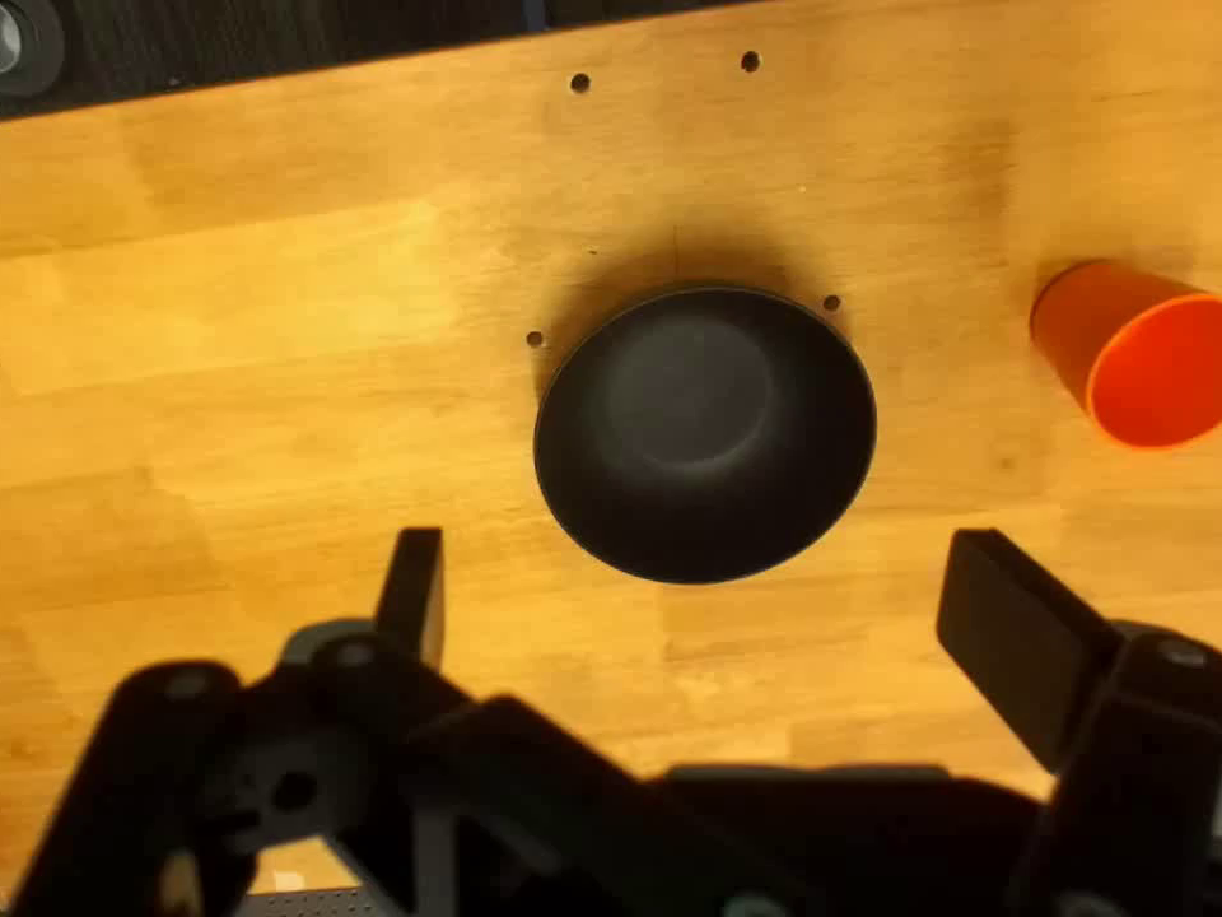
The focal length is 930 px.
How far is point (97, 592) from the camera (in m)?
0.614
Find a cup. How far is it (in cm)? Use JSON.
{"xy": [1146, 357], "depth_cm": 48.6}
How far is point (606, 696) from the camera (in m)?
0.649
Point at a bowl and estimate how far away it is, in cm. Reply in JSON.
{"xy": [705, 434], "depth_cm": 54.1}
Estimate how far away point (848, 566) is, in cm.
58.9
